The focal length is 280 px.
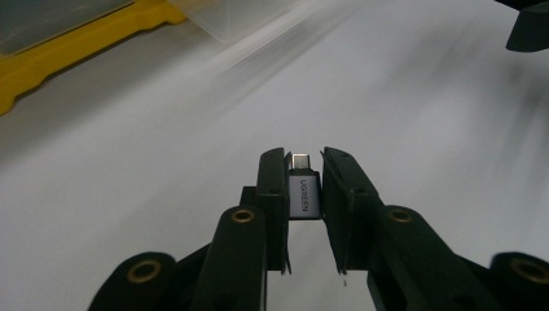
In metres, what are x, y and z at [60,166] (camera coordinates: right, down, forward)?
(-0.136, 0.007, 0.177)

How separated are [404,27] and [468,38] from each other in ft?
0.220

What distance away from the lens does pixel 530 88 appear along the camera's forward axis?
25.7 cm

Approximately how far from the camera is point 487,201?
0.195 m

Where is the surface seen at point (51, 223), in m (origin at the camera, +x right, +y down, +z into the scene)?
(-0.128, 0.039, 0.160)

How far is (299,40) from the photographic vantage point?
26.0 cm

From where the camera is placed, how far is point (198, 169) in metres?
0.186

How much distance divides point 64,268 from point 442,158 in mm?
253

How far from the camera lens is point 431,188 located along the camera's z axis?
19.6 cm

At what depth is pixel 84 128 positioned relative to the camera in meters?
0.192

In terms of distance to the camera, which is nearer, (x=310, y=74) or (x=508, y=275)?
(x=508, y=275)

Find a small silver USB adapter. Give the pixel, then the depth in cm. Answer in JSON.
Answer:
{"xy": [304, 193], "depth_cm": 9.0}

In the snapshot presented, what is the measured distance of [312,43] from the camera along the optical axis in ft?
0.855

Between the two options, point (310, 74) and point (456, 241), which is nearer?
point (456, 241)

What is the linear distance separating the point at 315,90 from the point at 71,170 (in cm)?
18.2

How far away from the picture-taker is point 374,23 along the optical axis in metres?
0.285

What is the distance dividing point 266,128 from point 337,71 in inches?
3.51

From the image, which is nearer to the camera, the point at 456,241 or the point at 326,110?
the point at 456,241
